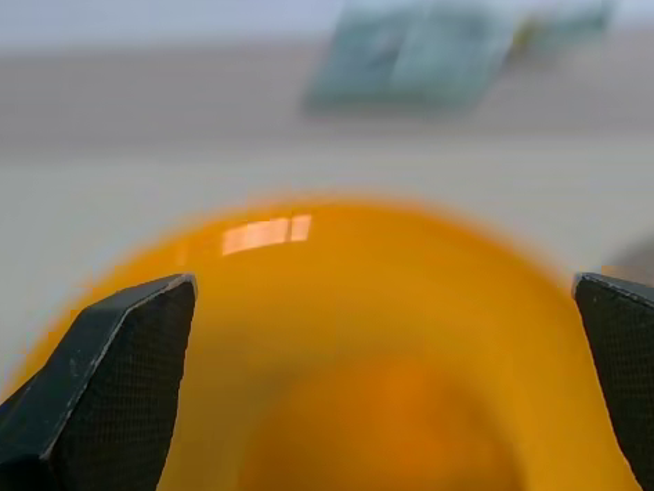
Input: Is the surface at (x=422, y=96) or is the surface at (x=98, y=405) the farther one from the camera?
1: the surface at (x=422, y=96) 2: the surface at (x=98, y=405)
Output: 1: the surface at (x=422, y=96)
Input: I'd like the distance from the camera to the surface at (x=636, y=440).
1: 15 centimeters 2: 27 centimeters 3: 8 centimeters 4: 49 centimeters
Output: 3: 8 centimeters
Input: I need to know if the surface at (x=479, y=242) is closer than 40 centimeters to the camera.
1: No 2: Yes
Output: 2: Yes
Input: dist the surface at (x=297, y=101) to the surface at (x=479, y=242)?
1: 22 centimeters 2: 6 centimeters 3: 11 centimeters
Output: 1: 22 centimeters
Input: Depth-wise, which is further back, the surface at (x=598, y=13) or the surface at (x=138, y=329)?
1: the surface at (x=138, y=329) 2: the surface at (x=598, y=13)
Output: 2: the surface at (x=598, y=13)
